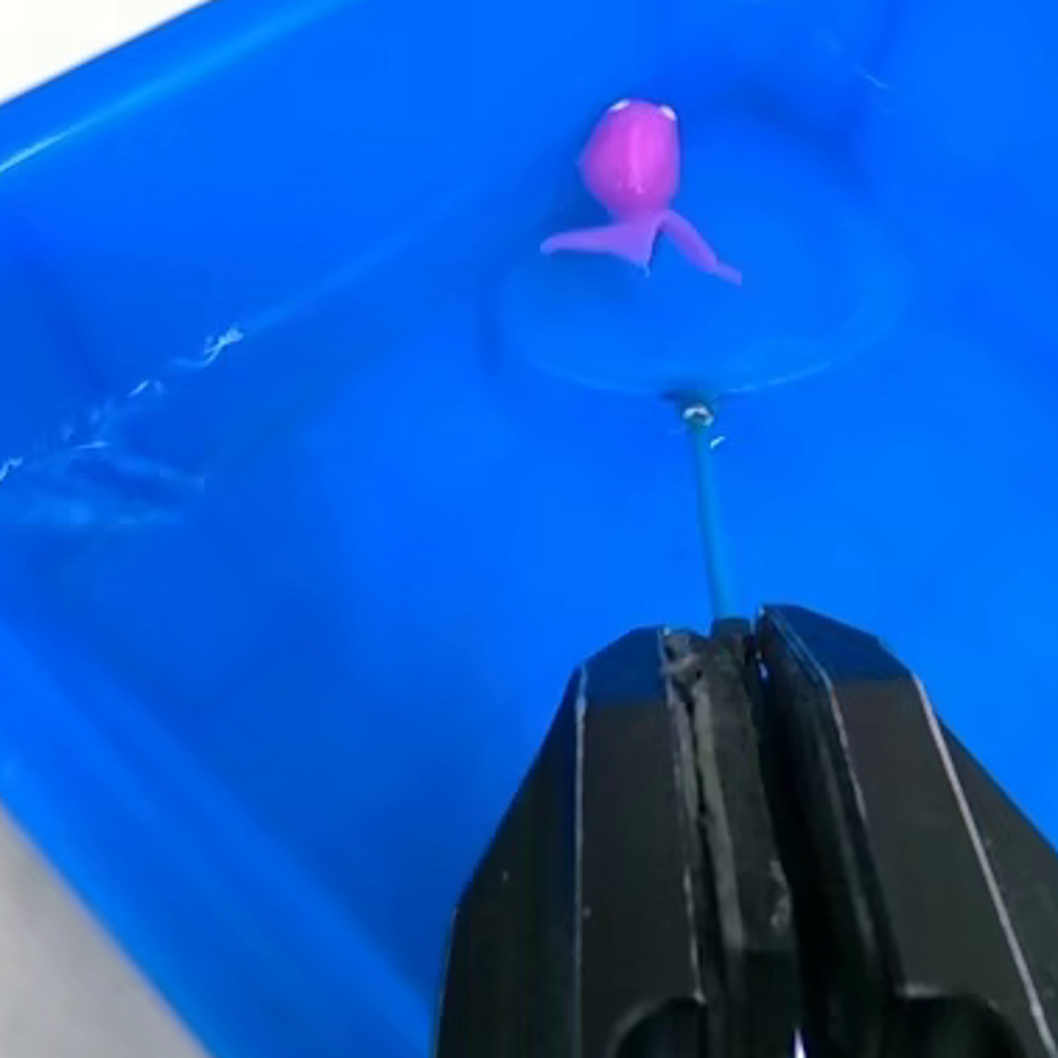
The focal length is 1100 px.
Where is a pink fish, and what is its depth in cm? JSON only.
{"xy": [631, 152], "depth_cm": 18.5}
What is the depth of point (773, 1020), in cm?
6.1
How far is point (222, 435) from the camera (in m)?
0.175
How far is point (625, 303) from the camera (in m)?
0.193
